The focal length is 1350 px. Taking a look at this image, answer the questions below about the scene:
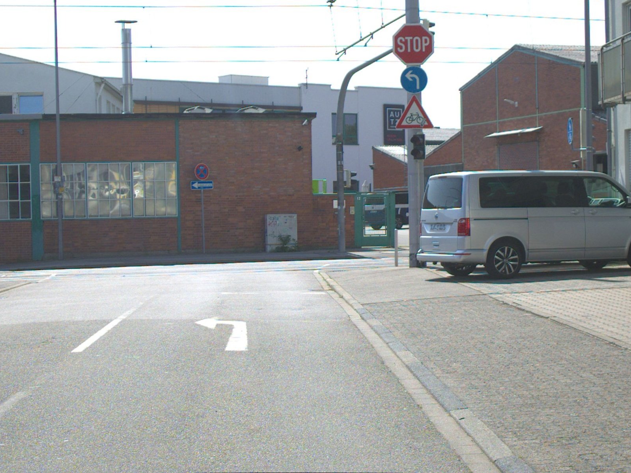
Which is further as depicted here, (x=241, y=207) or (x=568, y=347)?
(x=241, y=207)

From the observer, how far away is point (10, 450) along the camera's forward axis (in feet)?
27.7

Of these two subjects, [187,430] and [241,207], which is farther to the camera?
[241,207]

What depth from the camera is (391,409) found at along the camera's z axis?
10239mm

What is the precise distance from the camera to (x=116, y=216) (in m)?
48.2

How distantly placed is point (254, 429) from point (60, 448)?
4.69 ft

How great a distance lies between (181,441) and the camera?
28.7ft

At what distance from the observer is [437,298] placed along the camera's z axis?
20.8 metres

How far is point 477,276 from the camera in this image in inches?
982

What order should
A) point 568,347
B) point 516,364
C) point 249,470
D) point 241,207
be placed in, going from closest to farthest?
point 249,470 < point 516,364 < point 568,347 < point 241,207

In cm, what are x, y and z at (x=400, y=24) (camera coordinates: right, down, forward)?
(184, -455, 2917)

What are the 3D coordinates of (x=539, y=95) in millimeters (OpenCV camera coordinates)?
(10859, -6776, 65818)

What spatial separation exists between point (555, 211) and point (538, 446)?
16.3m

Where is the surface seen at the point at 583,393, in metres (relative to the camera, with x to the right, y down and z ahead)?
(2.06, 1.19, 10.39)

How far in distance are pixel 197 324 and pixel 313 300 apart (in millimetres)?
4931

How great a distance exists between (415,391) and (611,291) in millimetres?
10042

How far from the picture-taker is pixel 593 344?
44.6 feet

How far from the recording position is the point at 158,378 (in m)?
11.9

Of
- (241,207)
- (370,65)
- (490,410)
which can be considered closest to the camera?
(490,410)

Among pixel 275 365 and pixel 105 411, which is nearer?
pixel 105 411

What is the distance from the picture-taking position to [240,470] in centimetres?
785

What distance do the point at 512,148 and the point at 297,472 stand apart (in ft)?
203

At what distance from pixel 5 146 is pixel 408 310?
3113cm
